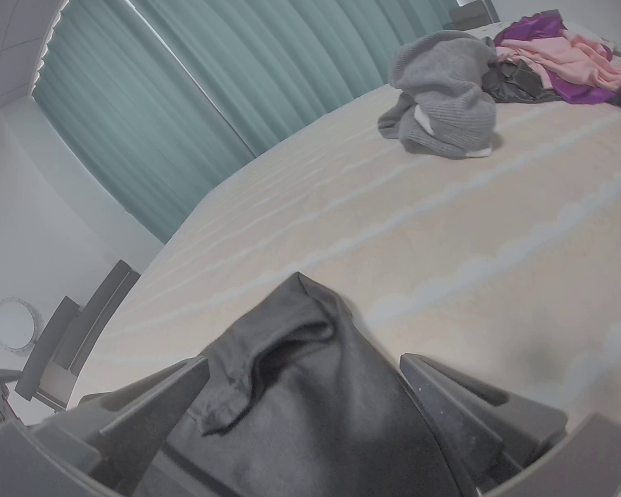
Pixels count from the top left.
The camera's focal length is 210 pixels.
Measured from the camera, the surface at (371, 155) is two hundred eighty-nine millimetres away.
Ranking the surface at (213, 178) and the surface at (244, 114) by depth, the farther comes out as the surface at (213, 178).
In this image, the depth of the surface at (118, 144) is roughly one thousand three hundred forty-one millimetres.
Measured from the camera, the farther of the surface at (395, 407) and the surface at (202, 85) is the surface at (202, 85).
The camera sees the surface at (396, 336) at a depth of one hundred eight millimetres.
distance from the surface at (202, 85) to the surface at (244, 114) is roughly three hundred seventy millimetres
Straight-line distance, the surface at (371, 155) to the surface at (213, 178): one thousand six hundred fifty-three millimetres.
